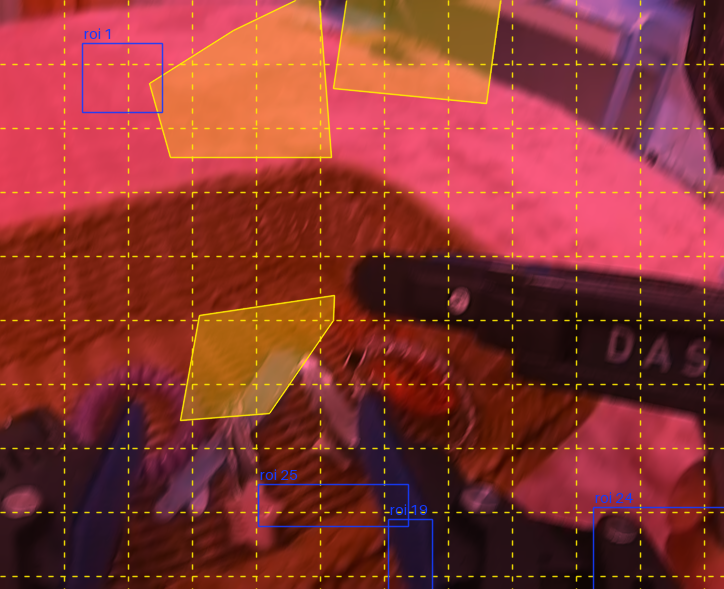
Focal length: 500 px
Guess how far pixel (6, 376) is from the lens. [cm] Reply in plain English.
The distance between the lens and pixel (6, 376) is 17.8 cm.

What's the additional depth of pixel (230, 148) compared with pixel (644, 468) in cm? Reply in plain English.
The camera's distance to pixel (230, 148) is greater than its distance to pixel (644, 468) by 16.3 cm.

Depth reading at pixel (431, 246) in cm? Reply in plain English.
Measured from the camera, pixel (431, 246) is 24.2 cm away.

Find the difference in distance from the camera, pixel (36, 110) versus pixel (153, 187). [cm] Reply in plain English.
The additional distance from the camera to pixel (36, 110), beyond pixel (153, 187), is 9.9 cm.

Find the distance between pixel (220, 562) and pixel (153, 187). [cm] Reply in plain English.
The distance of pixel (220, 562) from pixel (153, 187) is about 26.5 cm.

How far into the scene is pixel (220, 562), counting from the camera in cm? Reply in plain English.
The range from the camera to pixel (220, 562) is 14.8 cm.

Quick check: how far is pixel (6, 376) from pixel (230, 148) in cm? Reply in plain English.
In the real scene, pixel (6, 376) and pixel (230, 148) are separated by 26.7 cm, point to point.

